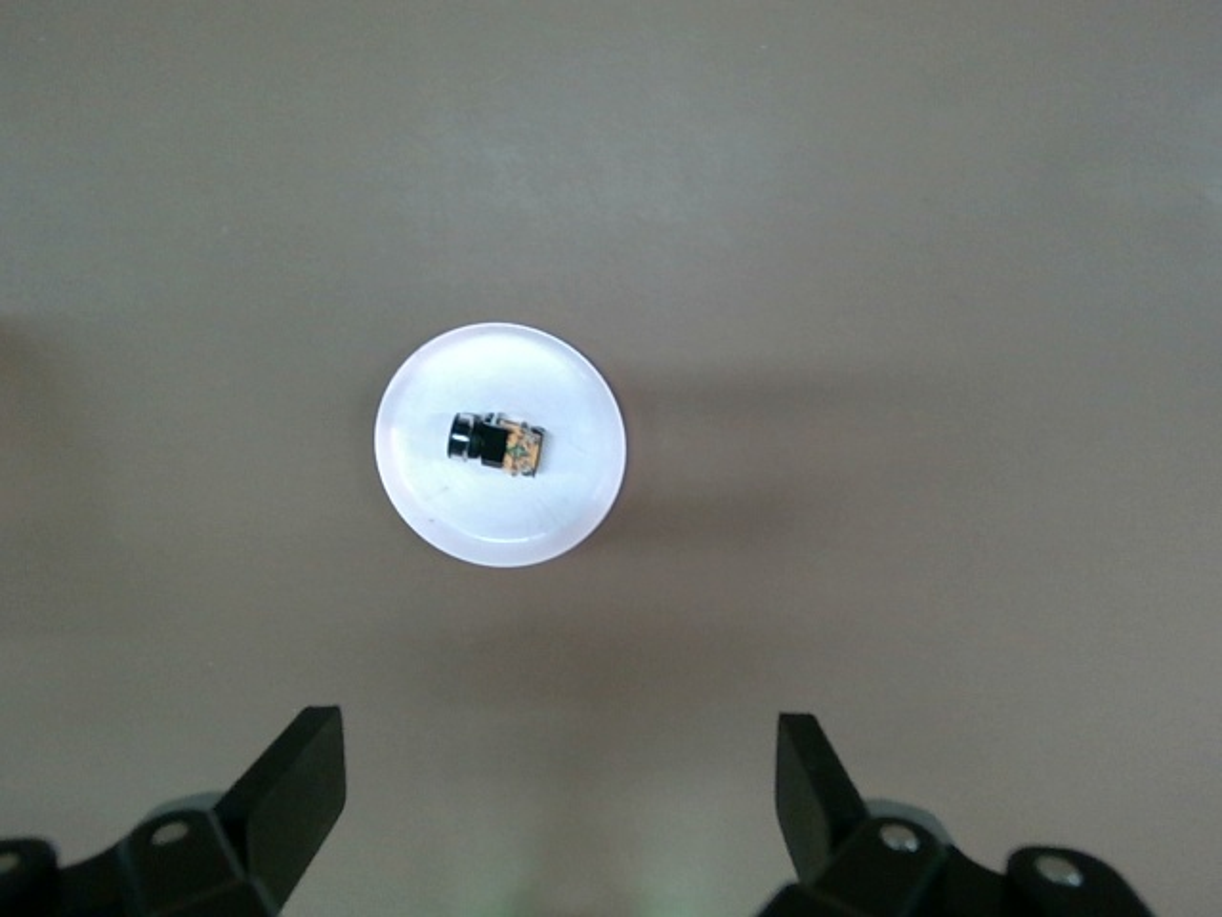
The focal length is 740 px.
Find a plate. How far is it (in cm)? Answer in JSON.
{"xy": [489, 516], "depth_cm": 57.1}
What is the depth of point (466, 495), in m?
0.57
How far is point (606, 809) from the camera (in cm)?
64.1
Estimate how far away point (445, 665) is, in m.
0.61
